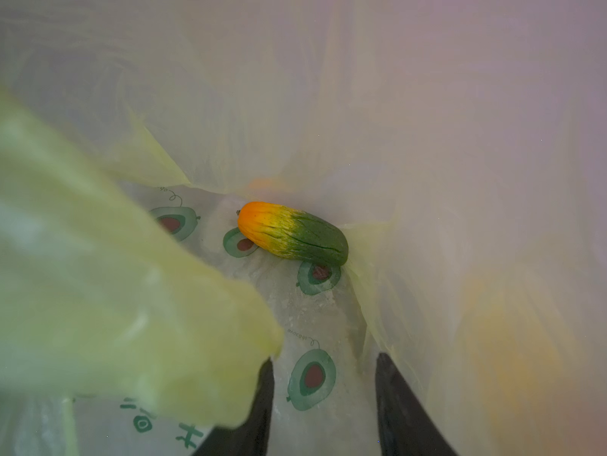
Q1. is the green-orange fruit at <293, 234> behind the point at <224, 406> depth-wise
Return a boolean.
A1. True

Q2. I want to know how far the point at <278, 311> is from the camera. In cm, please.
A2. 26.4cm.

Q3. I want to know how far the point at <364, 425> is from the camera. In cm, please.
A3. 22.8cm.

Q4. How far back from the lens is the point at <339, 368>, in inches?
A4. 9.7in.

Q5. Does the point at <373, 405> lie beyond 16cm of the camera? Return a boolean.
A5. True

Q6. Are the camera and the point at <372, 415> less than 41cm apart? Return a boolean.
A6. True

